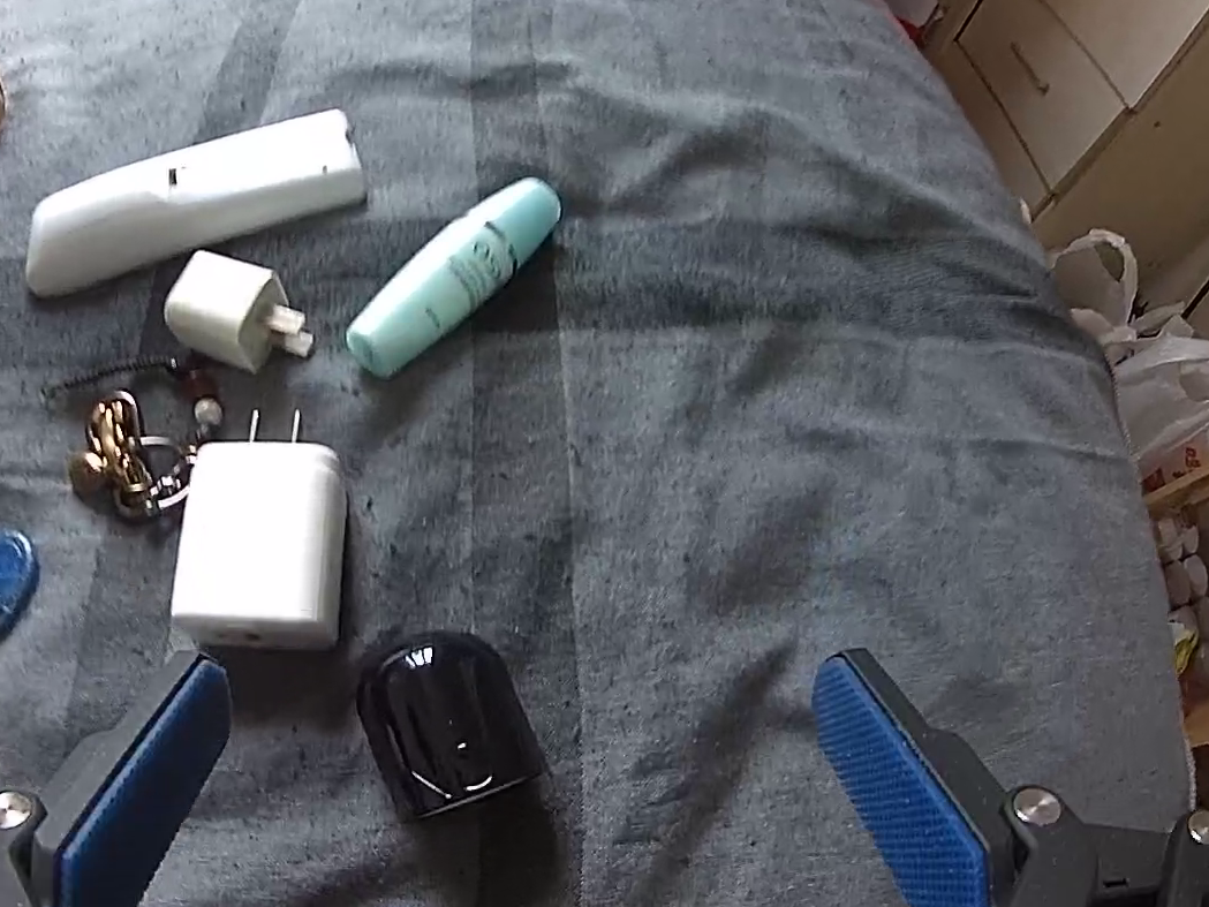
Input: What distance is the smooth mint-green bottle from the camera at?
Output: 8.4 inches
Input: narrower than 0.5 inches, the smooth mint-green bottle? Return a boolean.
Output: false
